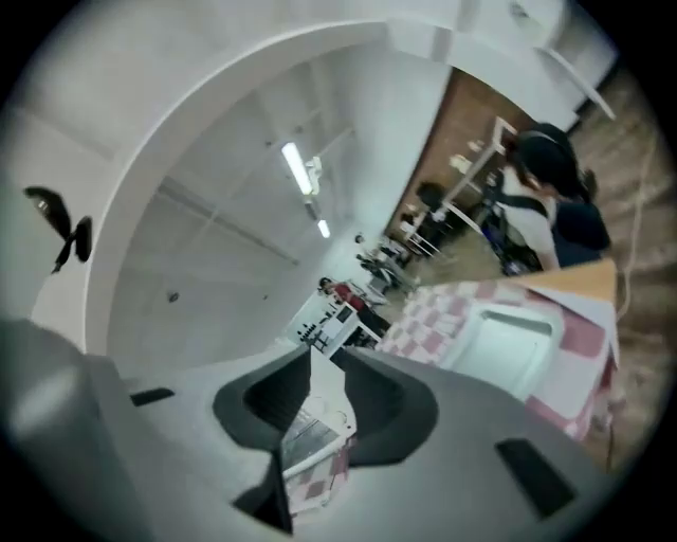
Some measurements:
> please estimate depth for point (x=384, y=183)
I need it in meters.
Maybe 3.43 m.
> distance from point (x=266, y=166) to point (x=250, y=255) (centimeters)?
About 225 cm, straight-line.
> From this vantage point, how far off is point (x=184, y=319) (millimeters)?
3006 mm, roughly.
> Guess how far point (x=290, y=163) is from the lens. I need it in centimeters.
That's 219 cm.
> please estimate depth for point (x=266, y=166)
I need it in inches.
Looks like 97 in.
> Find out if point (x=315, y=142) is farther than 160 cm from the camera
Yes
